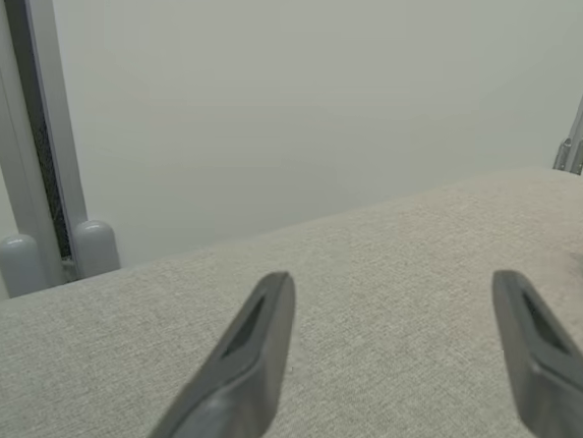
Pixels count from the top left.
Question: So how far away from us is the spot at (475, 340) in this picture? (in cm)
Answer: 24.9

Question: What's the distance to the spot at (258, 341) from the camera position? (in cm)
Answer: 8.7

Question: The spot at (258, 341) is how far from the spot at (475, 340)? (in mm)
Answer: 196

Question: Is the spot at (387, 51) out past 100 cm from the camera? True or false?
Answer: false

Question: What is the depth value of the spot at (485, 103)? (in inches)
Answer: 33.3

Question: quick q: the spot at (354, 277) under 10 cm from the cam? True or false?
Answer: false

